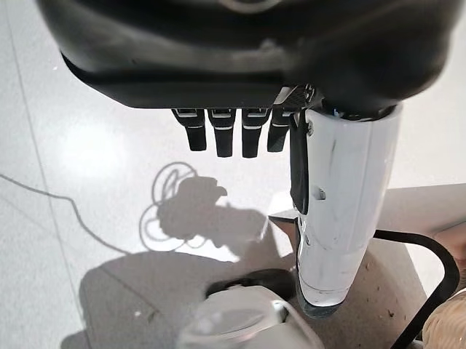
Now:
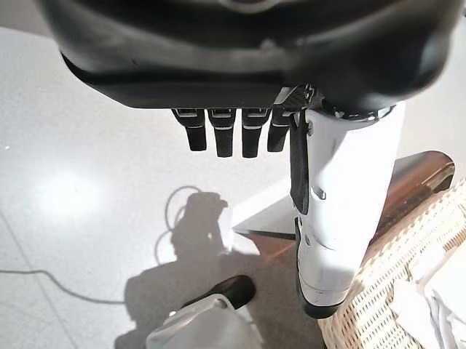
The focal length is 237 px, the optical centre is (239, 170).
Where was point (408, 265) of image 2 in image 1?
out of view
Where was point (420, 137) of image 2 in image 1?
out of view
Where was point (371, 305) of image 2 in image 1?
out of view
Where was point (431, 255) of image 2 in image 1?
out of view
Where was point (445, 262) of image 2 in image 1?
out of view
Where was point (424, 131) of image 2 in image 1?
out of view
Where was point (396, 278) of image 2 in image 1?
out of view
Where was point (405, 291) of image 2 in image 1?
out of view
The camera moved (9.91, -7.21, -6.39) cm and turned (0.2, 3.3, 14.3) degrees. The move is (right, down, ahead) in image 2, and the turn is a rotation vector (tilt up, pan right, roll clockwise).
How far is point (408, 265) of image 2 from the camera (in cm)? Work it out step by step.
Match in image 1: out of view, so can't triangulate
Depth ≈ 30.2 cm
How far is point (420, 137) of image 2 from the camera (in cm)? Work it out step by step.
Match in image 1: out of view, so can't triangulate
Depth ≈ 63.1 cm
